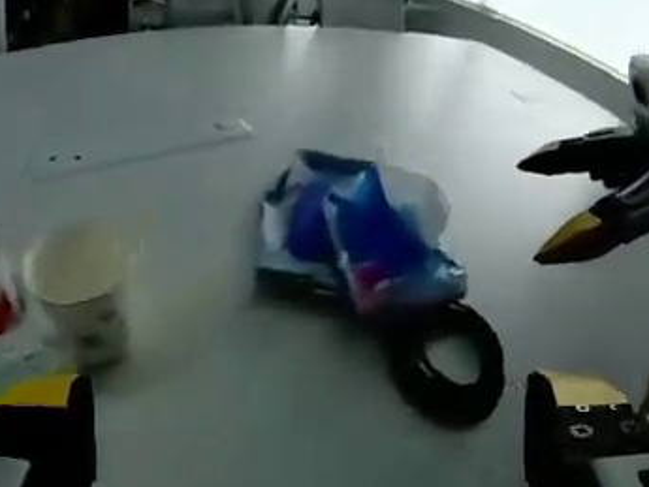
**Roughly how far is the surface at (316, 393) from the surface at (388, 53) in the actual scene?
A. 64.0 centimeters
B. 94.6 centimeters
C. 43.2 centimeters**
B

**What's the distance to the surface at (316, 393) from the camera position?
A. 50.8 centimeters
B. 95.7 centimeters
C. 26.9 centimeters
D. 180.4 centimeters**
C

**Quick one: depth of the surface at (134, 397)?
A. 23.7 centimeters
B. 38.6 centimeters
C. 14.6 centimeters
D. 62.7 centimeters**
A

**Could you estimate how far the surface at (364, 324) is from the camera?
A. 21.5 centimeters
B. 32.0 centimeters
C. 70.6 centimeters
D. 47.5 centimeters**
B

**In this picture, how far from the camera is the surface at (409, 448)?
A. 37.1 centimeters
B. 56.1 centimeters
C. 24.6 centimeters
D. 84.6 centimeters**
C

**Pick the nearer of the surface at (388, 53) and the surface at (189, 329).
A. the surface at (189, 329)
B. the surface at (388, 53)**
A

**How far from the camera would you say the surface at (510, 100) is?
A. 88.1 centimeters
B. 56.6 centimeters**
A

